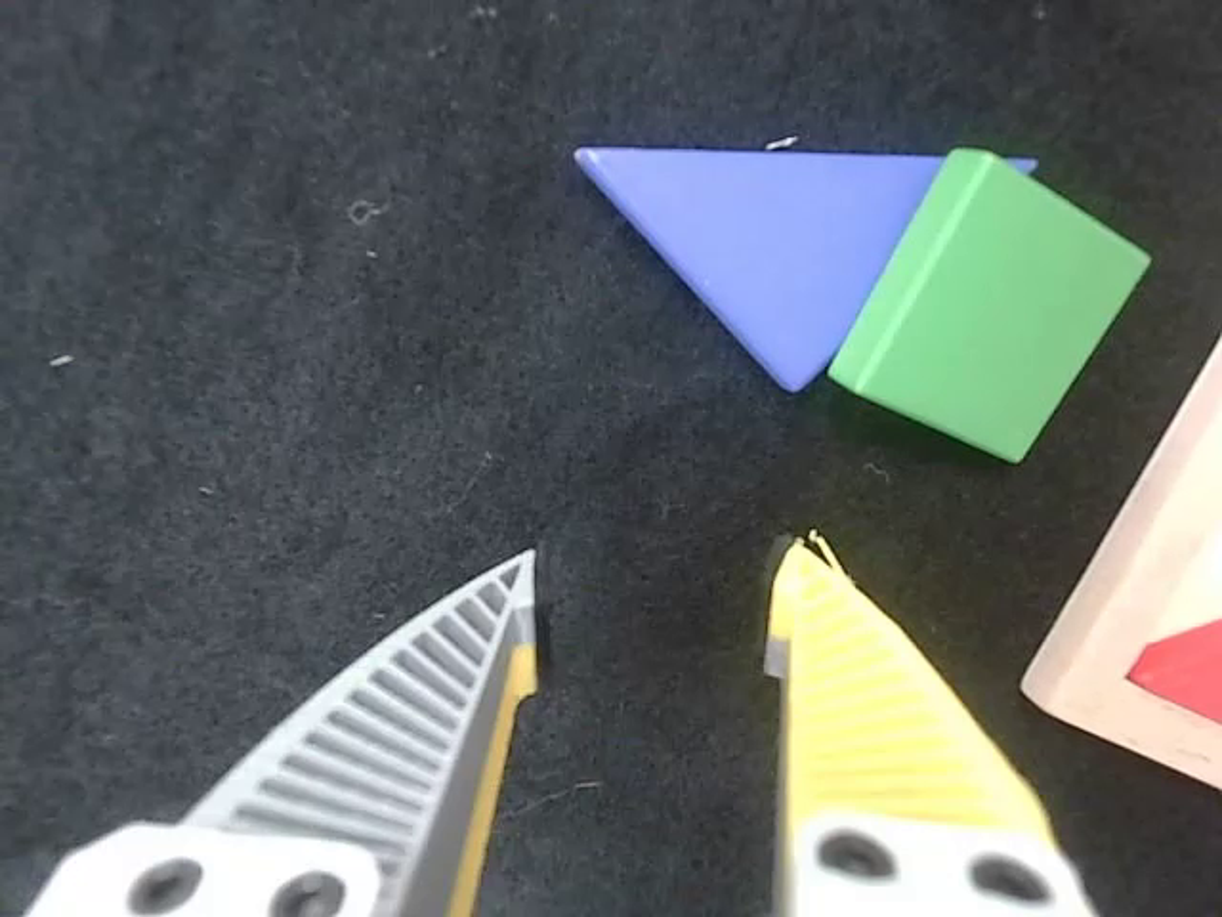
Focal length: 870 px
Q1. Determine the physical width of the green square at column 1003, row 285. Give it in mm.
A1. 31 millimetres

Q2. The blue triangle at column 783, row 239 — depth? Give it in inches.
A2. 5.0 inches

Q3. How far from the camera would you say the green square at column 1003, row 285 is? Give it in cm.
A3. 12.1 centimetres

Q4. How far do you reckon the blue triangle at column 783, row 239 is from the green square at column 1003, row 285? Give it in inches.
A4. 1.2 inches

